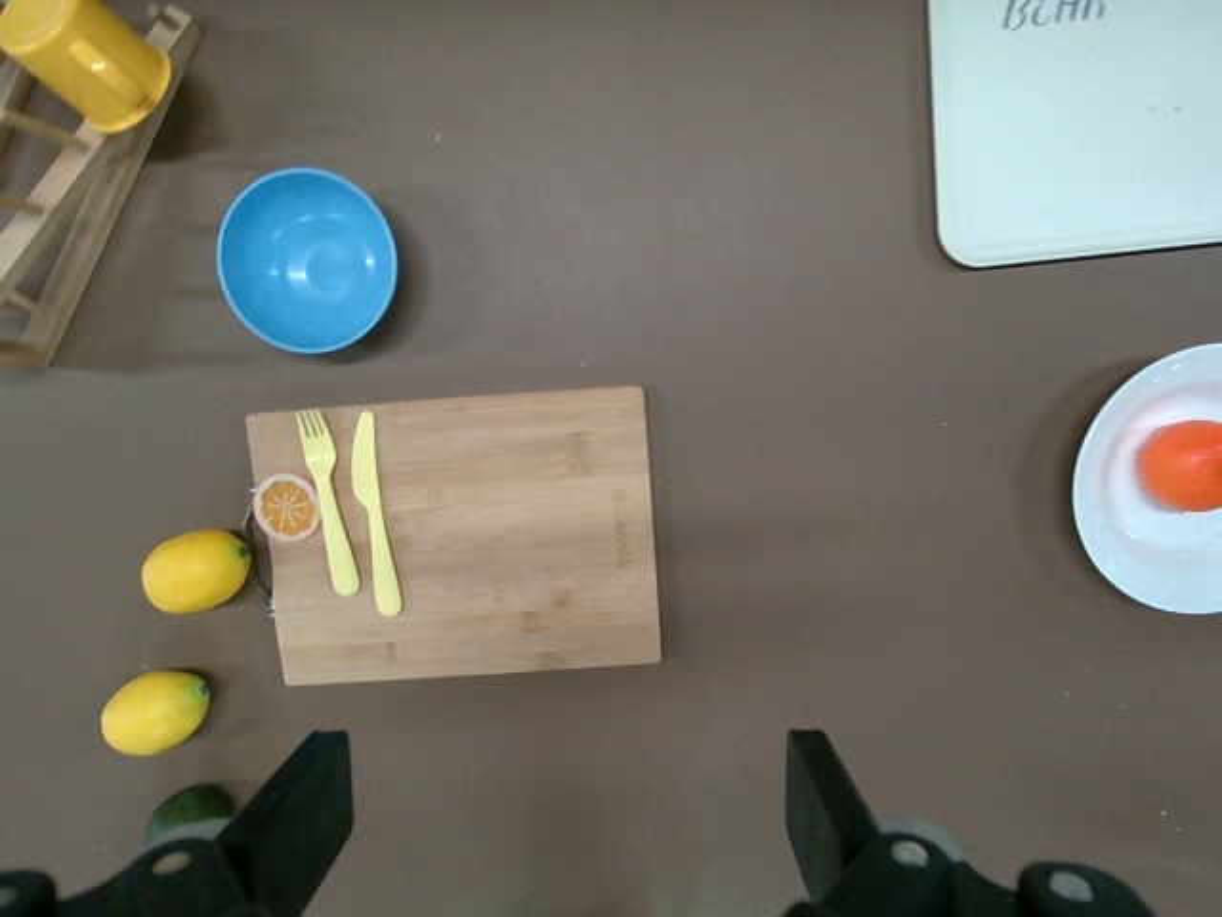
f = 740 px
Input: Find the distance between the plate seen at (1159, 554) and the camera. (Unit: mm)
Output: 629
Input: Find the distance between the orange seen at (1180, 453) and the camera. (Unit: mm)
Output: 577
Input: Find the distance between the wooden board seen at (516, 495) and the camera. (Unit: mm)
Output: 616
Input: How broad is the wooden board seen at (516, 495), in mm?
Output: 319
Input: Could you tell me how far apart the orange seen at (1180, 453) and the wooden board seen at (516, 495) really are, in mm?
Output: 530
